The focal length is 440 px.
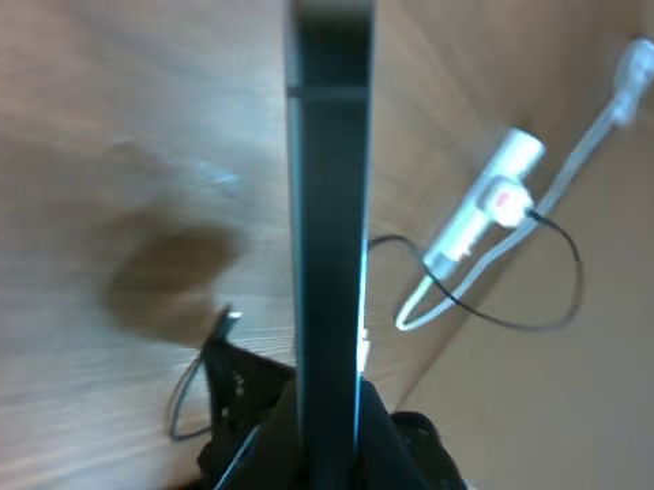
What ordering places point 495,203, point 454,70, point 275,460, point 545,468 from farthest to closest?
point 545,468
point 495,203
point 454,70
point 275,460

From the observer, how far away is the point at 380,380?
761 mm

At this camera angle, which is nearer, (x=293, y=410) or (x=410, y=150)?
(x=293, y=410)

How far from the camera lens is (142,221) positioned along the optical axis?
0.815 feet

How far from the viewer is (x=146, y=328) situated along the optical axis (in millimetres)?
300

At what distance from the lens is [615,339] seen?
78.2cm

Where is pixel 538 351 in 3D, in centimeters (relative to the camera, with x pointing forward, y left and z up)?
(85.2, -41.4, -20.9)

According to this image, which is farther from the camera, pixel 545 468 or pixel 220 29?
pixel 545 468

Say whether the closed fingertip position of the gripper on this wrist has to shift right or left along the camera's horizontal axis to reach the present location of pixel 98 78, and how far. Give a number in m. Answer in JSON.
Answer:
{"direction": "left", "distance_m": 0.099}

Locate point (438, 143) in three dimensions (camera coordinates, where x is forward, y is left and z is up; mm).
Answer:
(416, -105, 96)

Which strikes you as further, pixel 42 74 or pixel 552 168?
pixel 552 168

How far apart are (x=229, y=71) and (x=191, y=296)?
15.7cm

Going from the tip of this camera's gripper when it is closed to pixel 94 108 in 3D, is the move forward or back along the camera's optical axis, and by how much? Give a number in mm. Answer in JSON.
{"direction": "forward", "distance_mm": 101}

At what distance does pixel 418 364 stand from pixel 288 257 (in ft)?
1.96

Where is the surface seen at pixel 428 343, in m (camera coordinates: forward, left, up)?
(0.828, -0.191, -0.186)

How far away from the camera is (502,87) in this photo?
17.25 inches

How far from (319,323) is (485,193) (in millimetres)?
509

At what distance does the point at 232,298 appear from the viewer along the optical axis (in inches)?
13.58

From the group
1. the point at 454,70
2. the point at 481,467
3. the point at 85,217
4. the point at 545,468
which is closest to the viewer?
the point at 85,217

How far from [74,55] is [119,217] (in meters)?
0.09

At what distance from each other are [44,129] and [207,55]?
0.268 ft

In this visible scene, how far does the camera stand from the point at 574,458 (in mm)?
794

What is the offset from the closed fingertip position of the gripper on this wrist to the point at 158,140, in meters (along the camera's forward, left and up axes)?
(0.131, 0.086, 0.087)

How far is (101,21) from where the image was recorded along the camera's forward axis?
0.18 meters

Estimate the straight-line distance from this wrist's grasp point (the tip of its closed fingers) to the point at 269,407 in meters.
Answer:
0.20

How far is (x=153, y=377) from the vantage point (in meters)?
0.34

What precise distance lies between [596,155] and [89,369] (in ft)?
2.97
